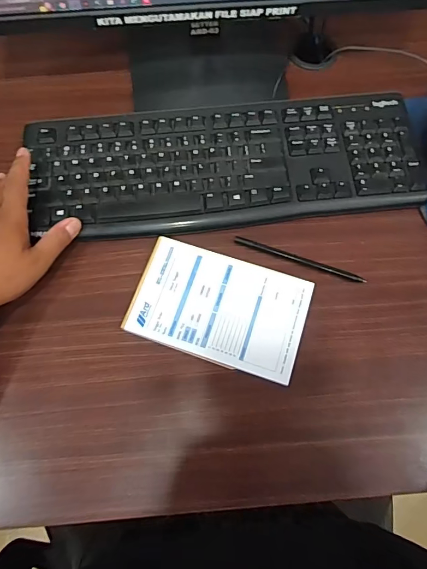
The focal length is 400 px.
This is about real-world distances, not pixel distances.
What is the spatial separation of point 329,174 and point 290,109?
96 mm

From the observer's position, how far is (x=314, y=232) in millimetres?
428

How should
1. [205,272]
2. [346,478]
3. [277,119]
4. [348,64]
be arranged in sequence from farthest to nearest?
[348,64]
[277,119]
[205,272]
[346,478]

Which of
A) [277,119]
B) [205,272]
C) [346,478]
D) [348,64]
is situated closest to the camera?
[346,478]

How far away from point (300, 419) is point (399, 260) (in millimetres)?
197

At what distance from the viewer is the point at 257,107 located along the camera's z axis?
45.7cm

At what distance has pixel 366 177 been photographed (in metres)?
0.425

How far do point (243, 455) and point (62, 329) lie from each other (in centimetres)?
21.3

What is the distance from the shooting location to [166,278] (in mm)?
402

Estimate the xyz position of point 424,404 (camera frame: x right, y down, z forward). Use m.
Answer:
(0.193, 0.110, 0.361)

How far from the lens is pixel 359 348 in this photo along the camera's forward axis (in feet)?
1.251

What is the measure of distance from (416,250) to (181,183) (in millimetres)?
261

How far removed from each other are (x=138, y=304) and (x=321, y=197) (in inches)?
8.77

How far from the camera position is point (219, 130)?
1.465ft

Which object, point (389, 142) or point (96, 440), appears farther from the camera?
point (389, 142)

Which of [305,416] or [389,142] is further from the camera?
[389,142]

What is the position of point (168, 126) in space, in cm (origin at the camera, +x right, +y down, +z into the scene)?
(-5.1, -17.9, 44.9)

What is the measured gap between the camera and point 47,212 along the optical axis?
41.6cm

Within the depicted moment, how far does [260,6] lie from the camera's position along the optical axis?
1.400ft

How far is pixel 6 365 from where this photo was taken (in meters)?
0.380

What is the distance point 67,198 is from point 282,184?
0.229 metres

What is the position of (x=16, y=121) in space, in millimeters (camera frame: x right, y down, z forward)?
(-245, -203, 491)

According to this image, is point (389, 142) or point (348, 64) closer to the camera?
point (389, 142)
